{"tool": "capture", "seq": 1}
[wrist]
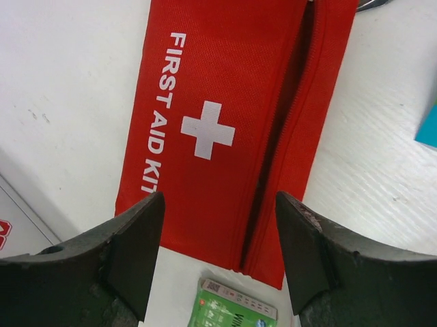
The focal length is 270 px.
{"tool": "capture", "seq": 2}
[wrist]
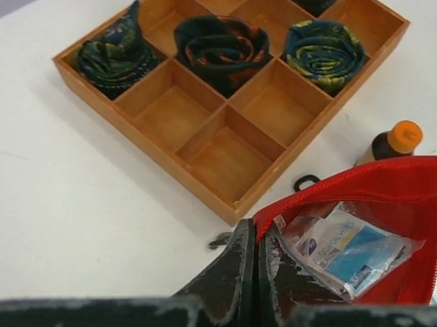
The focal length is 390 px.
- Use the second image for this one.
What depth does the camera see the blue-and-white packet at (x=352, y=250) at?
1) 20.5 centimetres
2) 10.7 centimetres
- 1)
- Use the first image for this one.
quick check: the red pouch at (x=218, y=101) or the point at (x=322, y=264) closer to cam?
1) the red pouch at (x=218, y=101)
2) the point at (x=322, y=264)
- 2)
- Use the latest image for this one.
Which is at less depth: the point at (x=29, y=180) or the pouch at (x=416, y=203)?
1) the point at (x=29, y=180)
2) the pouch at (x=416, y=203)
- 2)
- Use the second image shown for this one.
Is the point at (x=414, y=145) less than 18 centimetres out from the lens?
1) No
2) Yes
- 1)
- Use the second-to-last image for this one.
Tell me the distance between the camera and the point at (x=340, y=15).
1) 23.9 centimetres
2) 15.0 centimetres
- 2)
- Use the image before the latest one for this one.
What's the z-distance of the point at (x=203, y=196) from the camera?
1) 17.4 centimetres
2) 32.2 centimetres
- 1)
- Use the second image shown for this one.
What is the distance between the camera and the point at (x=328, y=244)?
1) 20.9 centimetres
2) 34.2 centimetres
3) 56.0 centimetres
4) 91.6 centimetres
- 1)
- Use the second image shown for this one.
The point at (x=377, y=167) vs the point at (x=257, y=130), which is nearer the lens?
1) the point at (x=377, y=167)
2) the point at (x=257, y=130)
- 1)
